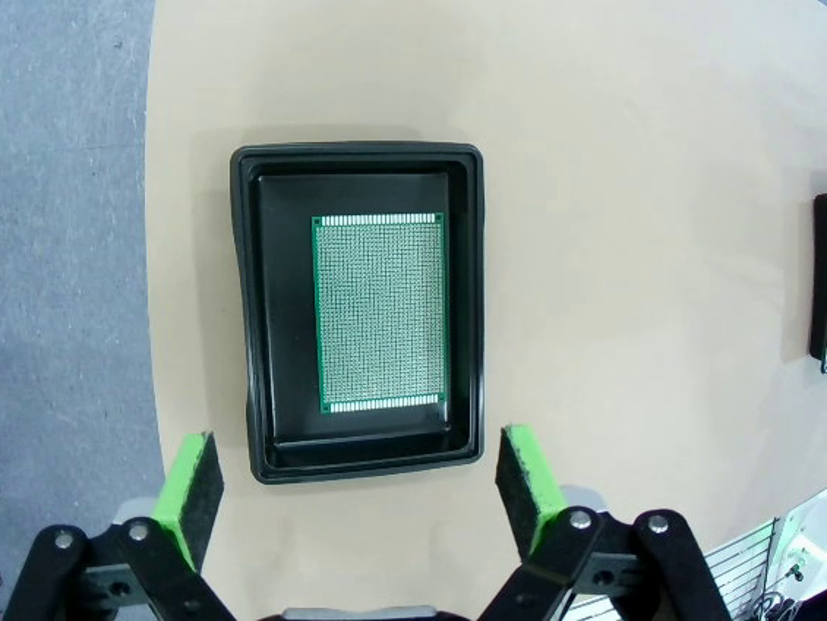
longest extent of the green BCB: 11.9 centimeters.
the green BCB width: 7.9 centimeters.
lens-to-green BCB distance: 31.7 centimeters.
